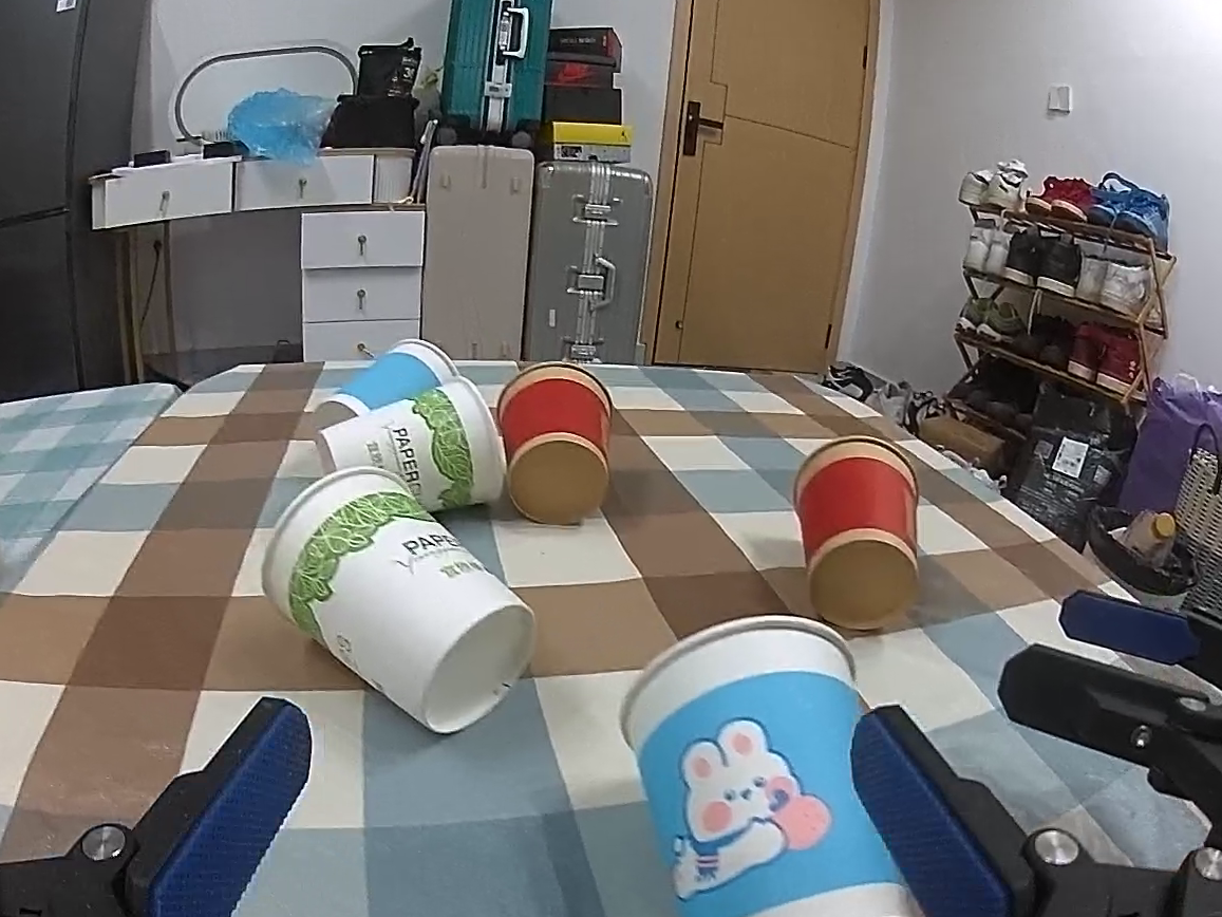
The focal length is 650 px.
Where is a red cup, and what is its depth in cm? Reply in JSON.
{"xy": [857, 489], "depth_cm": 34.8}
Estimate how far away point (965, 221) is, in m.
2.359
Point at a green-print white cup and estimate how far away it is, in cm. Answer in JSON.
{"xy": [358, 565], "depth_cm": 23.9}
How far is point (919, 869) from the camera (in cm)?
8.1
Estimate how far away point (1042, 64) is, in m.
1.673
